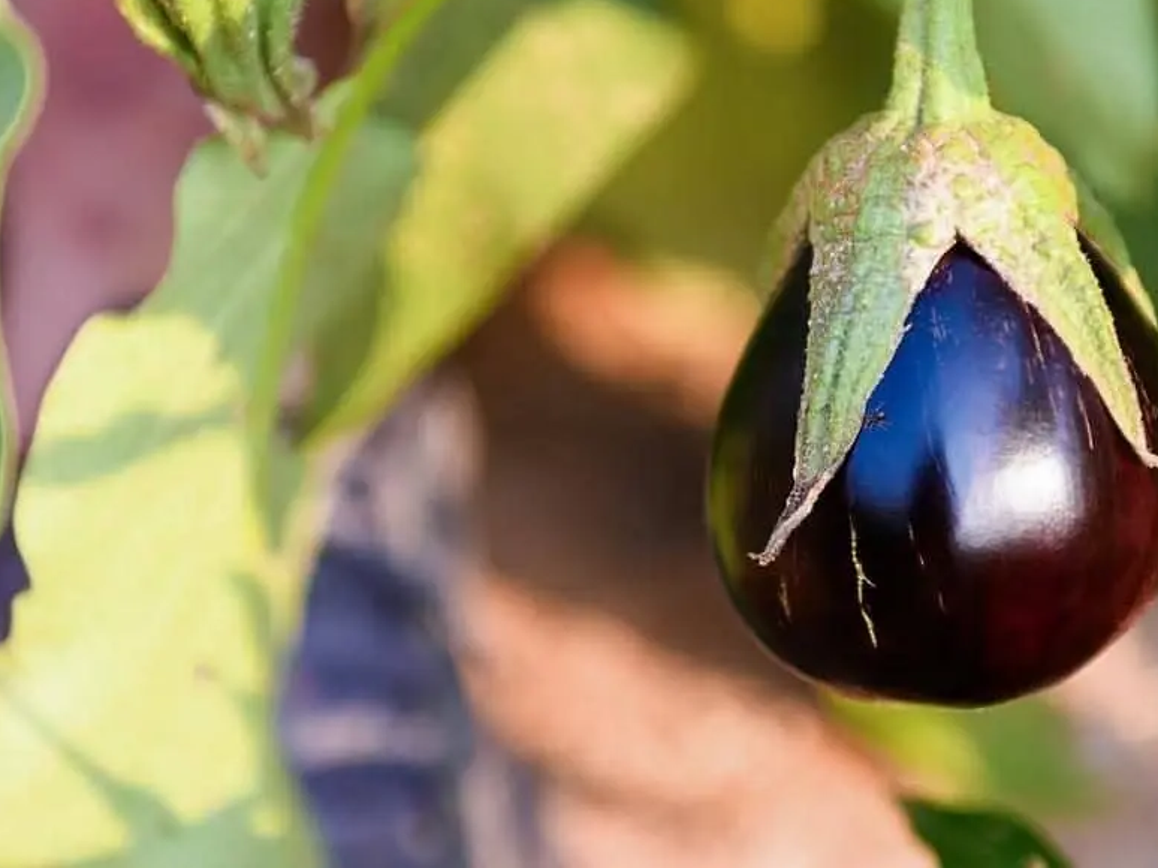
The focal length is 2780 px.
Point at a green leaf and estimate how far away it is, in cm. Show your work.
Location: (500, 187)
Opposite edges: (310, 425), (636, 12)
Size in the image = sqrt((636 - 310)^2 + (425 - 12)^2) = 526 px
True size ≈ 10.1 cm
Distance = focal length * true size / size in the image = 2780 * 10.1 / 526 = 53.4 cm
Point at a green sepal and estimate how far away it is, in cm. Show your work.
Location: (859, 289)
Opposite edges: (769, 561), (895, 120)
Size in the image = sqrt((895 - 769)^2 + (561 - 120)^2) = 459 px
True size ≈ 6.1 cm
Distance = focal length * true size / size in the image = 2780 * 6.1 / 459 = 36.9 cm
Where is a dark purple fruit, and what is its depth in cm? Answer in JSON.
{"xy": [953, 499], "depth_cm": 35.4}
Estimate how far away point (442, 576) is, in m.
0.714
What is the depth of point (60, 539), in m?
0.446
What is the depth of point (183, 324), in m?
0.456
